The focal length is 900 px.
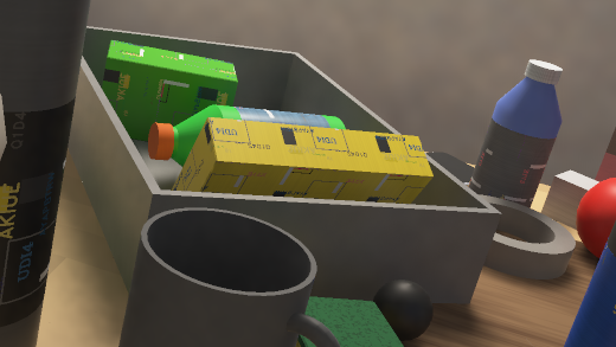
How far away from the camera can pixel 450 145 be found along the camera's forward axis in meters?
1.20

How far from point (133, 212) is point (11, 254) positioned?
0.15 meters

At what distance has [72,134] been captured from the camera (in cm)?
74.7

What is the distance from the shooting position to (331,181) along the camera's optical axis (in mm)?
644

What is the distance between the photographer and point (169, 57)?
2.704 feet

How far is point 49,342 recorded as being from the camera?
1.643 feet

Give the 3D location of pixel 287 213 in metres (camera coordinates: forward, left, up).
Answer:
(0.579, 0.013, -0.026)

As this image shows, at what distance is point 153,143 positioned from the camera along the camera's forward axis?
722 millimetres

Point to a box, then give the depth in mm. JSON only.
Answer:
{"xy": [162, 85], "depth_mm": 795}

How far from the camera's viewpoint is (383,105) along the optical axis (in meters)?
1.20

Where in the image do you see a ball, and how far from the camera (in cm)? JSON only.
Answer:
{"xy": [405, 308], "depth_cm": 57.9}

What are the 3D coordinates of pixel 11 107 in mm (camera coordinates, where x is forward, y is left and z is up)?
(388, 131, 29)

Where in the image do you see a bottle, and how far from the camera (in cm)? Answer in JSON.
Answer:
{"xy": [520, 137], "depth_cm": 82.2}

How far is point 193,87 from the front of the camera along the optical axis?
2.624 feet
